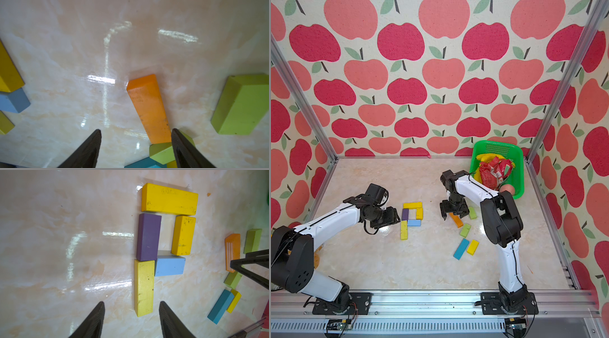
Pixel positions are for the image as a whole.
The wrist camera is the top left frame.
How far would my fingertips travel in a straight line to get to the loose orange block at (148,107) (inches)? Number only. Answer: 1.2
